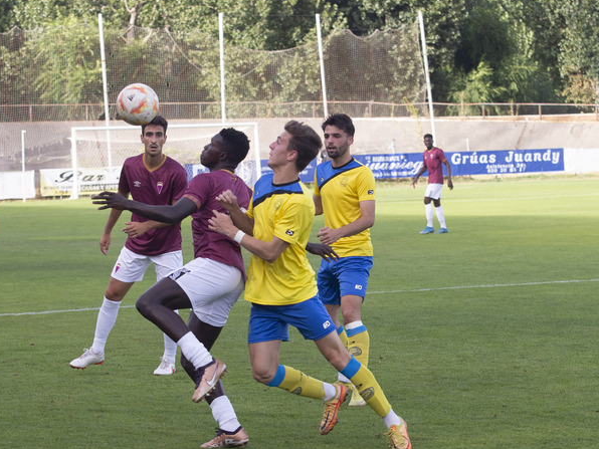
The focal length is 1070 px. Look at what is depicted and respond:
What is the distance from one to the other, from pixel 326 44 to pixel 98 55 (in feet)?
36.5

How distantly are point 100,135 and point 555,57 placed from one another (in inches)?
1568

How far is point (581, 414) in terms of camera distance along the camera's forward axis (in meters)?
7.28

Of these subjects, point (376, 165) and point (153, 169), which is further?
point (376, 165)

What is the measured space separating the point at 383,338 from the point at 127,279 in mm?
2824

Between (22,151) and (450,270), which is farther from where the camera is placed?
(22,151)

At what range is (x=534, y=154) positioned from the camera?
49.6m

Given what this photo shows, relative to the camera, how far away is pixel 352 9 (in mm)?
68894

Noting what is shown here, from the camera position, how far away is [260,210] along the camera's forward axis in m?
6.42

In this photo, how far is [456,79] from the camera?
70.3 meters

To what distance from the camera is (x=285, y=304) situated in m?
6.39

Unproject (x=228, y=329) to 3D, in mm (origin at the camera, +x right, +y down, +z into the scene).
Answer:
(-761, 1134, 11452)

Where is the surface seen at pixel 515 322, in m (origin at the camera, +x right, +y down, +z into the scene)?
(2.27, 1.04, 11.34)

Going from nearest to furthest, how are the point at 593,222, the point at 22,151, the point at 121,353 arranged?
the point at 121,353 → the point at 593,222 → the point at 22,151

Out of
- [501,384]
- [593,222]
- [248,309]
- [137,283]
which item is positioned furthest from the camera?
[593,222]

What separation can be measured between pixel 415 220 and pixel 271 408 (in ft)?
64.3

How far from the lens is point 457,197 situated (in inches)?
1423

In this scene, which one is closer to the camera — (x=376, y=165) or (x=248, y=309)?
(x=248, y=309)

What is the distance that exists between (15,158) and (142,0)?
28.3 m

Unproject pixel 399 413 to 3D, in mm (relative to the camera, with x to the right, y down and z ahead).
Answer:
(696, 1317, 7452)

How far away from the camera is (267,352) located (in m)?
6.42

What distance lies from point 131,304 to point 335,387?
735 centimetres

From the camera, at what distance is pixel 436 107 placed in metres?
61.8
